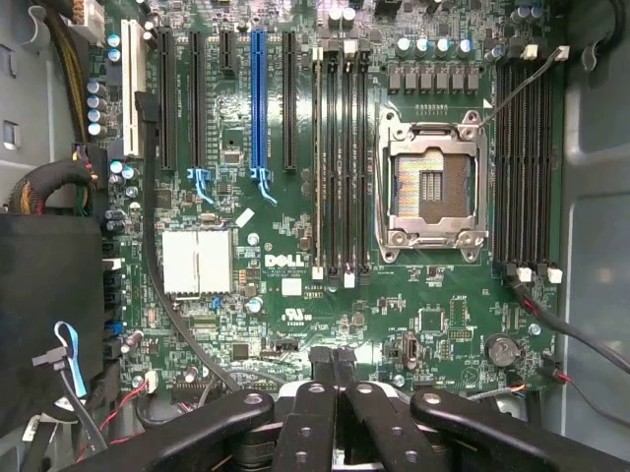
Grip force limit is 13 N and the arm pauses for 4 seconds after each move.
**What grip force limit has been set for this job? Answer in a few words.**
13 N

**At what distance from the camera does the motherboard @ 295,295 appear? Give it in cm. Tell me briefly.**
26.7 cm.

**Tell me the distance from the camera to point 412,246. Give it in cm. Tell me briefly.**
26.2 cm, roughly.

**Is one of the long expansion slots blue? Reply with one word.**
Yes

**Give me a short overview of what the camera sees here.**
The view looks down on a green circuit board fitted inside a grey metal computer case, with long slots, an exposed processor socket and a pale heatsink. Several cables run across and around the board. Black gripper parts reach in from the bottom edge.

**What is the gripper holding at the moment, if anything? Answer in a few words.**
Nothing that can be seen

